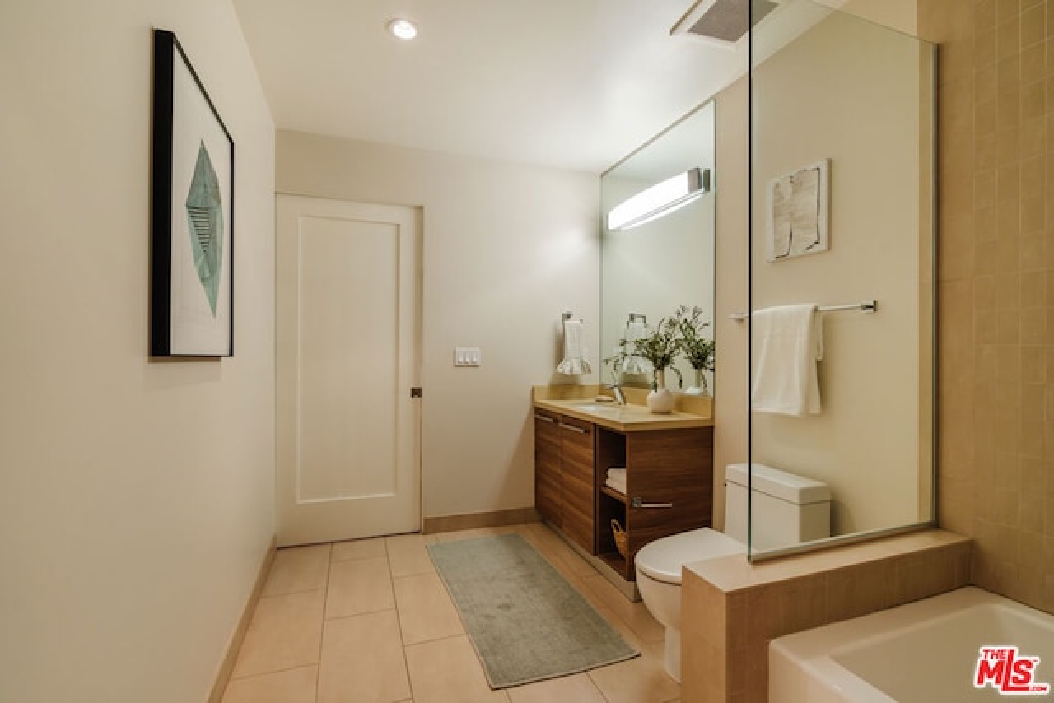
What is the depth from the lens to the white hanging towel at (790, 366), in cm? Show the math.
Opposite edges: (786, 304), (786, 415)
Real size across the line of sight ≈ 37.6 cm
Apparent size = 415 - 304 = 111 px
Focal length ≈ 500 px
Depth = focal length * real size / apparent size = 500 * 37.6 / 111 = 169.4 cm
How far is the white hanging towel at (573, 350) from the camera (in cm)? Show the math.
Opposite edges: (573, 318), (573, 376)
Real size across the line of sight ≈ 39.9 cm
Apparent size = 376 - 318 = 58 px
Depth = focal length * real size / apparent size = 500 * 39.9 / 58 = 344.0 cm
